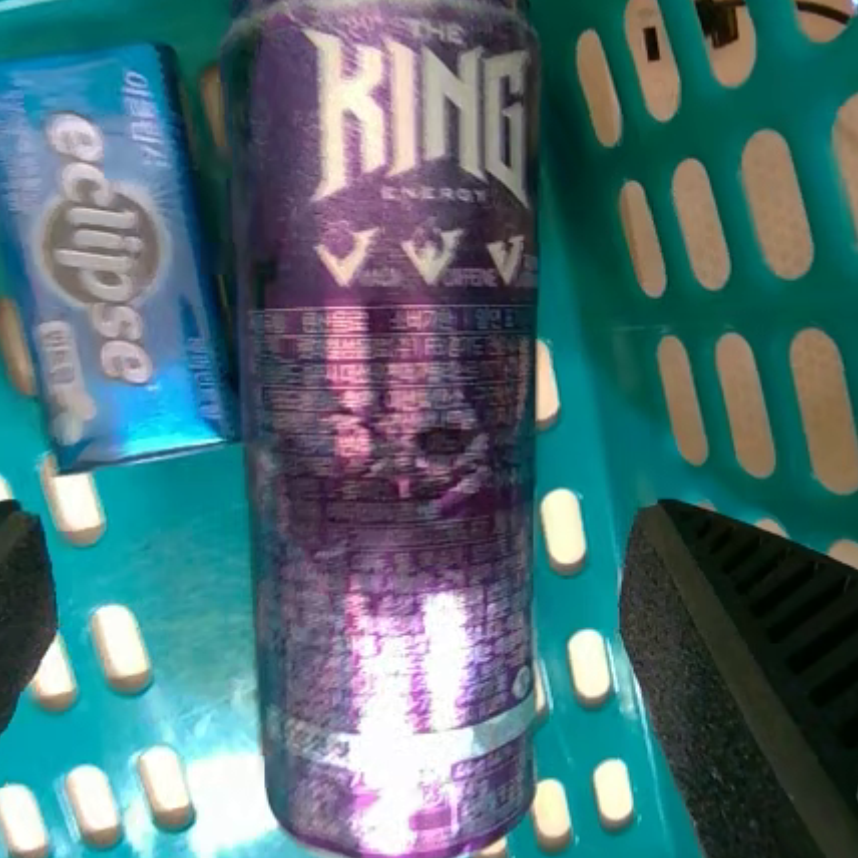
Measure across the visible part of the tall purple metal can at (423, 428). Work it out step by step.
Physical size ≈ 4.8 cm
Opposite edges: (243, 430), (532, 428)
Size in the image = √((532 − 243)² + (430 − 428)²) = 289 px
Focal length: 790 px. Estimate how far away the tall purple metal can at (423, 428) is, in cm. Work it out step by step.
Depth = focal length × physical size ÷ size in the image = 790 × 4.8 ÷ 289 = 13.1 cm
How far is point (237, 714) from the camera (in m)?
0.188
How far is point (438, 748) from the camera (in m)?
0.126
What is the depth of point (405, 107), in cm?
11.4
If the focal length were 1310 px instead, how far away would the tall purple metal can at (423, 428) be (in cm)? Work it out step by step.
Depth = focal length × physical size ÷ size in the image = 1310 × 4.8 ÷ 289 = 21.8 cm
